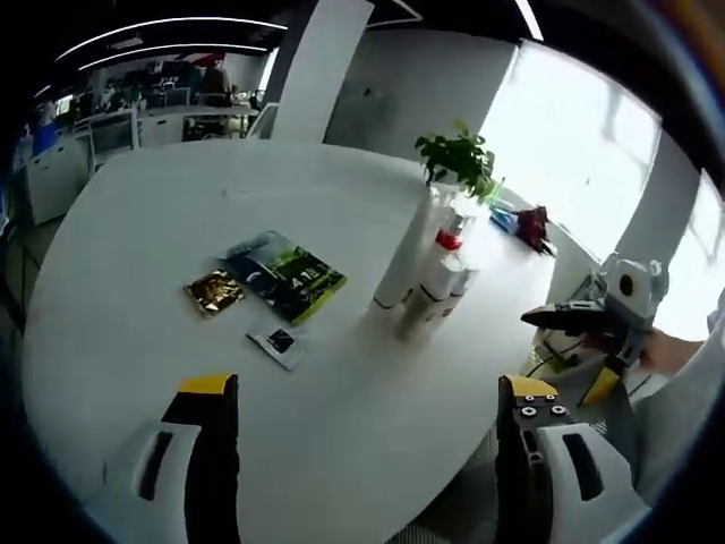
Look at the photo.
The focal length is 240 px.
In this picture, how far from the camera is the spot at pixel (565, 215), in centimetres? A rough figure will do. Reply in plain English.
The camera sees the spot at pixel (565, 215) at a depth of 165 centimetres.
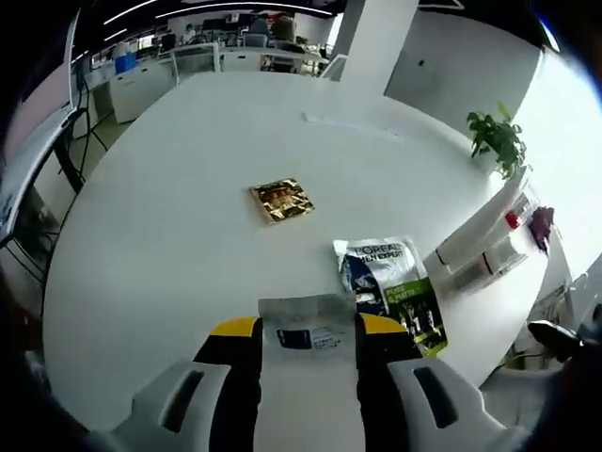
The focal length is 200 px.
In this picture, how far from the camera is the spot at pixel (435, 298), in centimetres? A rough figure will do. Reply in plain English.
The camera sees the spot at pixel (435, 298) at a depth of 19 centimetres.
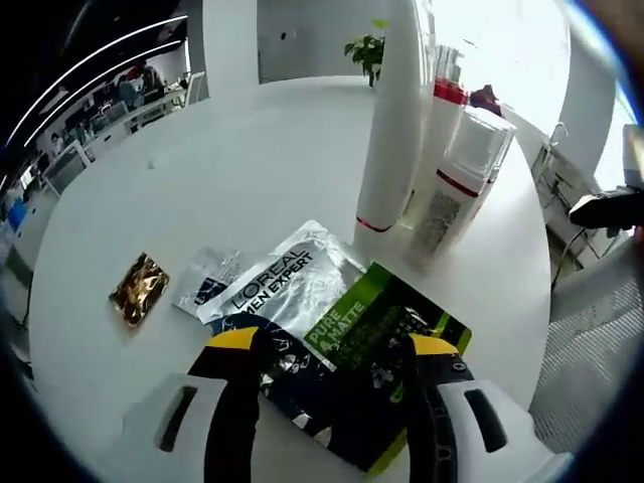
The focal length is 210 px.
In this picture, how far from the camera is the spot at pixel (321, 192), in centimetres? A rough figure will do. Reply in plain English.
The camera sees the spot at pixel (321, 192) at a depth of 22 centimetres.
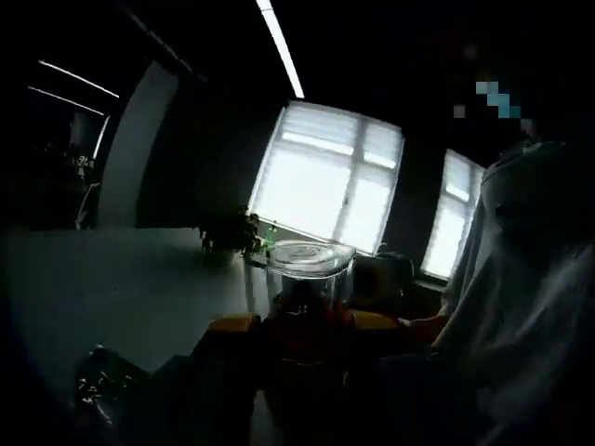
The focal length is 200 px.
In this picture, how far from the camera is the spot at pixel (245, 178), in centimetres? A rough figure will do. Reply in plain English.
The camera sees the spot at pixel (245, 178) at a depth of 256 centimetres.
